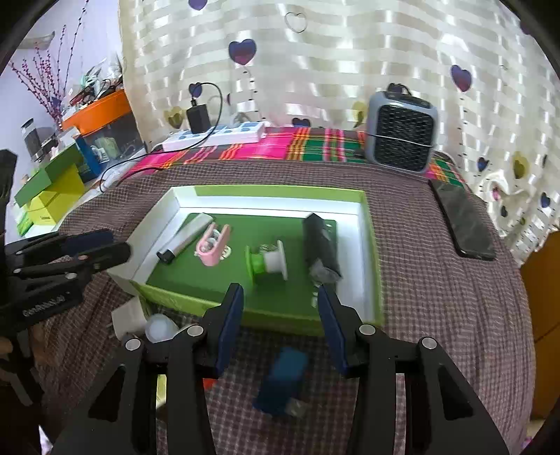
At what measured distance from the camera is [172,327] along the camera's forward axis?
0.478 feet

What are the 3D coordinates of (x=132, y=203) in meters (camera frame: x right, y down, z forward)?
(-0.253, -0.055, 0.307)

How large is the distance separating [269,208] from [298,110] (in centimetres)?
32.4

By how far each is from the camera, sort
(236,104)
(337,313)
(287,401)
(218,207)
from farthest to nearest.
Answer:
(236,104), (218,207), (287,401), (337,313)

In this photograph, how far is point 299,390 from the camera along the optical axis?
0.397 feet

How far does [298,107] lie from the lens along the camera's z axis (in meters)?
0.433

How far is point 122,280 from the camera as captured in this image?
158 millimetres

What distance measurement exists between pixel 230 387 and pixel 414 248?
220 millimetres

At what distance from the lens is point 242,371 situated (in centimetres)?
13.4

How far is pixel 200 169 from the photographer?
33.5 centimetres

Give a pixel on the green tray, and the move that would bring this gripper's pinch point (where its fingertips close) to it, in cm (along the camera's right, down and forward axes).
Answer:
[371, 245], offset (7.7, -2.8, 3.9)

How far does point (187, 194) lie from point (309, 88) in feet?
1.152

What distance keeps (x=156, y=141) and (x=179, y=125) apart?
8.3cm

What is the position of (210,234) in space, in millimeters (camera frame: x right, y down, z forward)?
(-69, 0, 210)

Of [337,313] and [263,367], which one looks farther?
[263,367]

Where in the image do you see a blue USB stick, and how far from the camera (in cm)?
[282, 382], 11.8 cm

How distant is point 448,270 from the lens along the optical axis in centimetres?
17.4

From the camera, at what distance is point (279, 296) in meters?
0.175
